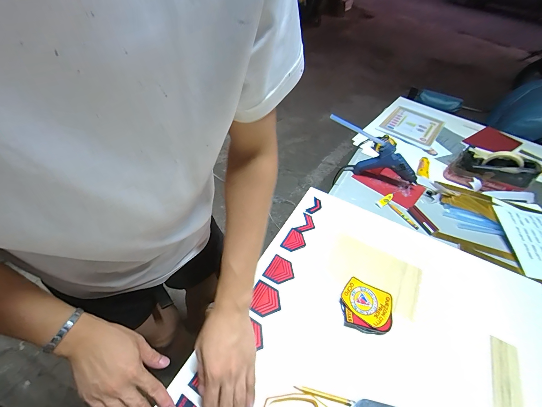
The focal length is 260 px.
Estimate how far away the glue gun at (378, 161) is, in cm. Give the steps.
Edge pixels: (330, 115), (416, 183)
Physical size ≈ 32.4 cm
Size in the image = √((416 − 330)² + (183 − 115)²) = 110 px
Distance = focal length × physical size ÷ size in the image = 260 × 32.4 ÷ 110 = 76.6 cm
